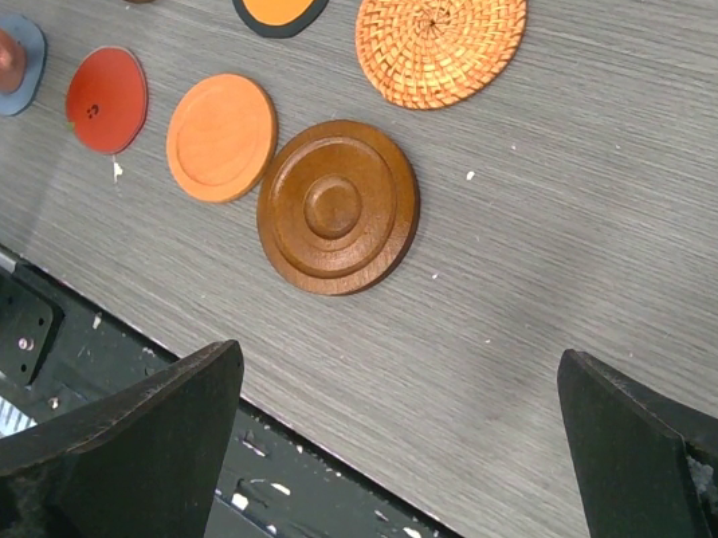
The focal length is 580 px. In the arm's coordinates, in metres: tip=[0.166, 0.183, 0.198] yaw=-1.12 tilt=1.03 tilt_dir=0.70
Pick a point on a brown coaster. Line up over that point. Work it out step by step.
Brown coaster: at (337, 207)
Going straight down, the gripper lands at: (527, 357)
Offset right in the image: about -0.114 m
Offset up in the image: about 0.092 m
Image right, in the arm's axes = (cos(yaw), sin(yaw)) = (cos(-1.12), sin(-1.12)) = (0.436, -0.900)
Image up, in the arm's axes = (-sin(yaw), cos(yaw)) = (0.900, 0.436)
Move = offset right * image right + offset up * image up = -0.114 * (0.436, -0.900) + 0.092 * (0.900, 0.436) = (0.033, 0.143) m
Goal = tip + move = (0.166, 0.183) + (0.033, 0.143) = (0.199, 0.326) m
Distance to move = sqrt(0.033^2 + 0.143^2) = 0.147 m
Lined up before the move (within 0.02 m)? 0.147 >= 0.02, so no
